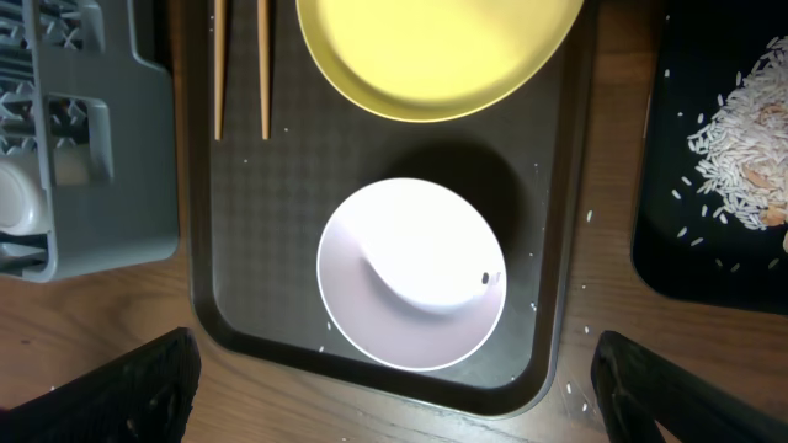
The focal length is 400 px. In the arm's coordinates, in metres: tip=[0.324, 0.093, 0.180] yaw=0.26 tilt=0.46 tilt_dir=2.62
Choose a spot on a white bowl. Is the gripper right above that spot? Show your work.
White bowl: at (413, 271)
Spot straight below the gripper: (481, 243)
Error right in the picture ≈ -0.049 m
Error up in the picture ≈ -0.024 m
Picture right, in the arm's axes = (cos(yaw), sin(yaw)) = (cos(0.26), sin(0.26)) = (0.966, 0.257)
Picture up, in the arm's axes = (-sin(yaw), cos(yaw)) = (-0.257, 0.966)
Move = error right × picture right + error up × picture up = -0.049 × (0.966, 0.257) + (-0.024) × (-0.257, 0.966) = (-0.041, -0.036) m
New position = tip + move = (0.324, 0.093) + (-0.041, -0.036) = (0.283, 0.057) m
Distance to move = √((-0.041)² + (-0.036)²) = 0.055 m
Lined up (within 0.02 m)? 0.055 ≥ 0.02, so no
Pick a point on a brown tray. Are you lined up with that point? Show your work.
Brown tray: at (223, 247)
Spot straight below the gripper: (481, 243)
Error right in the picture ≈ -0.222 m
Error up in the picture ≈ -0.020 m
Picture right, in the arm's axes = (cos(yaw), sin(yaw)) = (cos(0.26), sin(0.26)) = (0.966, 0.257)
Picture up, in the arm's axes = (-sin(yaw), cos(yaw)) = (-0.257, 0.966)
Move = error right × picture right + error up × picture up = -0.222 × (0.966, 0.257) + (-0.020) × (-0.257, 0.966) = (-0.209, -0.076) m
New position = tip + move = (0.324, 0.093) + (-0.209, -0.076) = (0.115, 0.017) m
Distance to move = √((-0.209)² + (-0.076)²) = 0.222 m
Lined up (within 0.02 m)? 0.222 ≥ 0.02, so no
